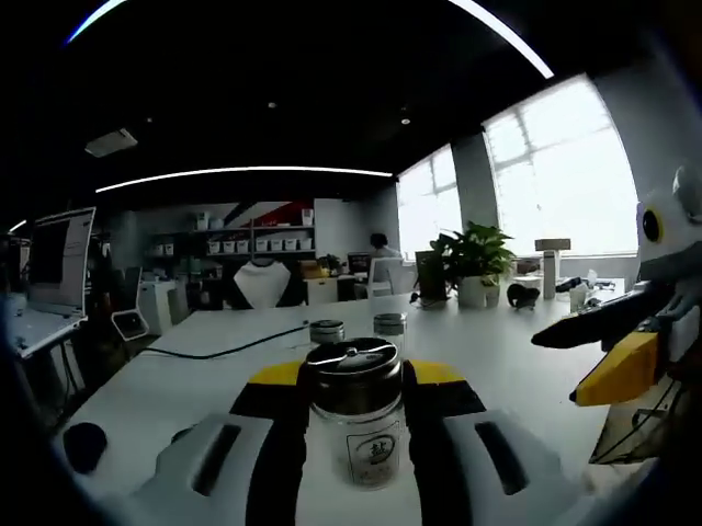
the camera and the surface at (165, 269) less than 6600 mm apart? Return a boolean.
true
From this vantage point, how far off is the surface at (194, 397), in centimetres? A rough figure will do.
26 cm
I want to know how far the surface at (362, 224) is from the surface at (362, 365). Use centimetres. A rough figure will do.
547 cm
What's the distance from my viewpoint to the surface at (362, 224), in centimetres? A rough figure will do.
548 cm
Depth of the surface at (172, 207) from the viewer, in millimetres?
3954 mm
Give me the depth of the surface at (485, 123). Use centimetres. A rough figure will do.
219 cm
